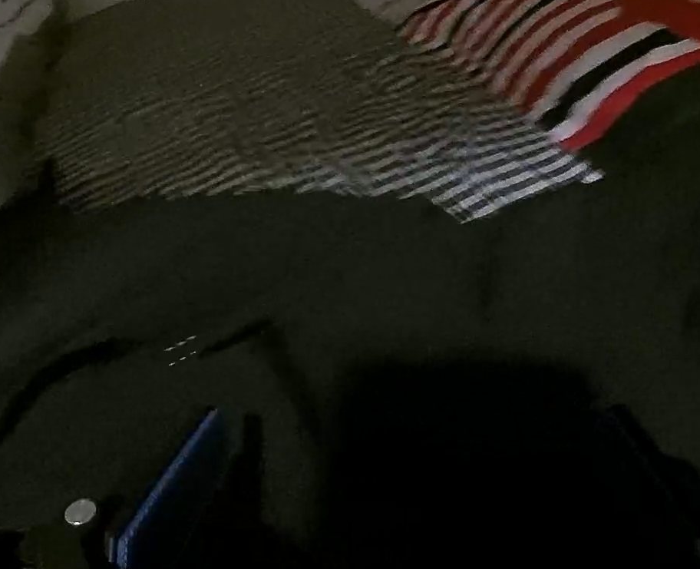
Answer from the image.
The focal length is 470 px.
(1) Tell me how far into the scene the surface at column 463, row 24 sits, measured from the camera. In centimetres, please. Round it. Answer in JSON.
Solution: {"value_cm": 42}
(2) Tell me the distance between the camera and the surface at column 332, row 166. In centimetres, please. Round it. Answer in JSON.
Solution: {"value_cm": 31}
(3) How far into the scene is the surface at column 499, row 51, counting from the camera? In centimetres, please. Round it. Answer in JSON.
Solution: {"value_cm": 39}
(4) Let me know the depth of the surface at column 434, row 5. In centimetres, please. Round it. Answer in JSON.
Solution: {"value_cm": 46}
